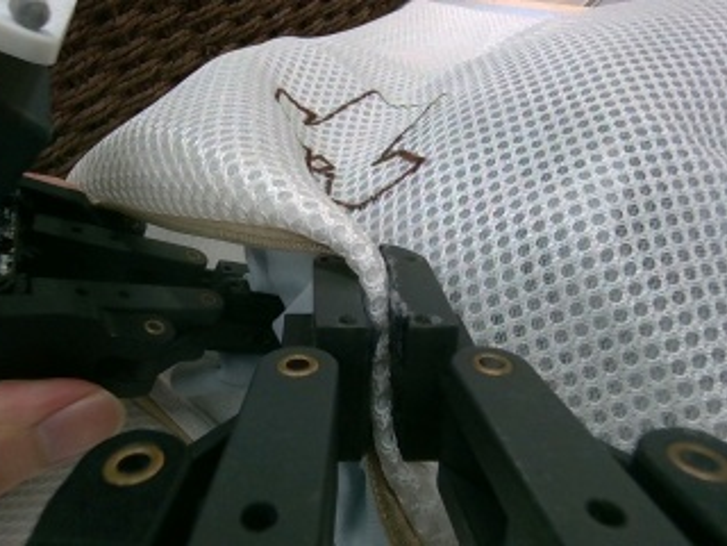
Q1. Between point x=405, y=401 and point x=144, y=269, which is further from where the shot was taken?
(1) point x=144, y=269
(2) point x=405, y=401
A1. (1) point x=144, y=269

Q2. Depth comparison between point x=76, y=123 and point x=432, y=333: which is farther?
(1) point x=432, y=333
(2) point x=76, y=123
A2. (2) point x=76, y=123

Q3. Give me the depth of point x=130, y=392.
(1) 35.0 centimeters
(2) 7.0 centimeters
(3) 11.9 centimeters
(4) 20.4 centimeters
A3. (3) 11.9 centimeters

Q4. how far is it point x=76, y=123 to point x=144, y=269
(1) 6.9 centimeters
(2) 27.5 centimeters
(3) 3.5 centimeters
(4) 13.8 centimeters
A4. (4) 13.8 centimeters

